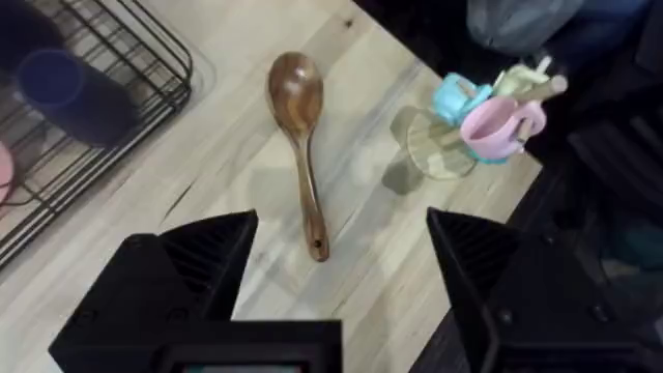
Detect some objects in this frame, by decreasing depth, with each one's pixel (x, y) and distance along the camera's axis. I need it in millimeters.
1. black wire dish rack: [121, 39], 438 mm
2. brown wooden spoon: [294, 83], 435 mm
3. light blue mug: [451, 102], 396 mm
4. pink mug: [490, 131], 360 mm
5. dark blue mug: [91, 108], 329 mm

